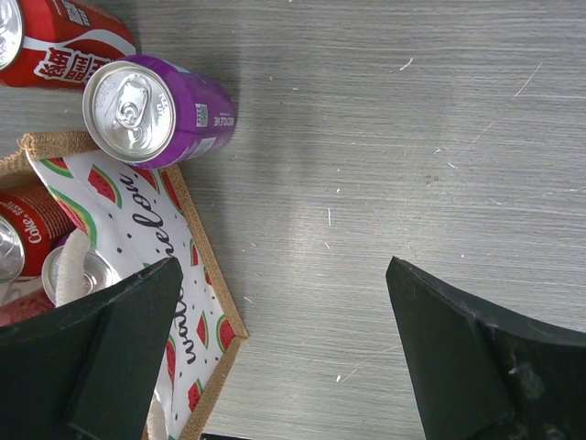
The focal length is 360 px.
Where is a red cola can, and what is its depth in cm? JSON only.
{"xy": [33, 222], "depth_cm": 23.2}
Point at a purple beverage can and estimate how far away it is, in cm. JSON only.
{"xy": [153, 114], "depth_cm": 19.6}
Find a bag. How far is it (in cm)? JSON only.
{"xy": [119, 194], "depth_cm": 22.6}
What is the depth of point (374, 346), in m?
0.35
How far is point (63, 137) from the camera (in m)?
0.19
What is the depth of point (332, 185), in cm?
31.1
